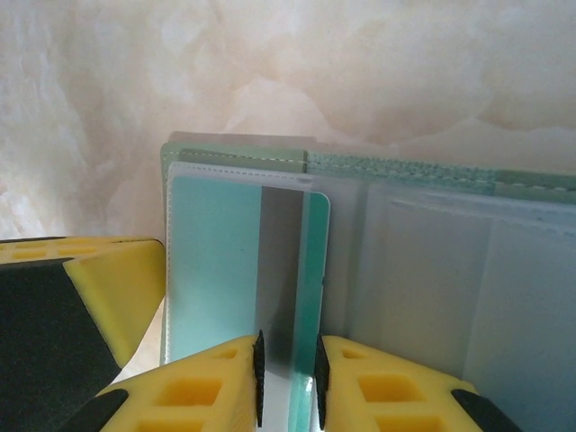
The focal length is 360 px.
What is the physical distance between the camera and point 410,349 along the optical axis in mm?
85

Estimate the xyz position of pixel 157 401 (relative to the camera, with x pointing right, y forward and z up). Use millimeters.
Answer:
(-23, 62, -32)

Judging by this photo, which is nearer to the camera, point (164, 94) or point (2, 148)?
point (164, 94)

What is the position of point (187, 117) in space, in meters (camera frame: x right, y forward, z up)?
(-0.033, 0.117, 0.034)

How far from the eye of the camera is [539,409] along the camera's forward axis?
7.1cm

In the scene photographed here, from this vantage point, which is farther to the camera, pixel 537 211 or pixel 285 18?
pixel 285 18

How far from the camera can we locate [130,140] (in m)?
0.138

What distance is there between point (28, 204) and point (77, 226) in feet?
0.194

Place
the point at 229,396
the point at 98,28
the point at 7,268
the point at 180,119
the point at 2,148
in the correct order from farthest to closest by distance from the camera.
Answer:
1. the point at 2,148
2. the point at 98,28
3. the point at 180,119
4. the point at 7,268
5. the point at 229,396

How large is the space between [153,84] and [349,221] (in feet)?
0.288

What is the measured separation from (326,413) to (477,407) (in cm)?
3.7

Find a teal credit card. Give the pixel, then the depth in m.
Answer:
(211, 260), 0.110 m

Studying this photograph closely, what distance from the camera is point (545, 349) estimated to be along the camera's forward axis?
2.71 inches

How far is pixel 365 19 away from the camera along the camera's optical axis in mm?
80

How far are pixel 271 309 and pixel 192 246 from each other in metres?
0.034

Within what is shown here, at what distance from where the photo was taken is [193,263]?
0.115m

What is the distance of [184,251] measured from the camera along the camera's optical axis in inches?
4.59

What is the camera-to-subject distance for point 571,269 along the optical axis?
65 mm
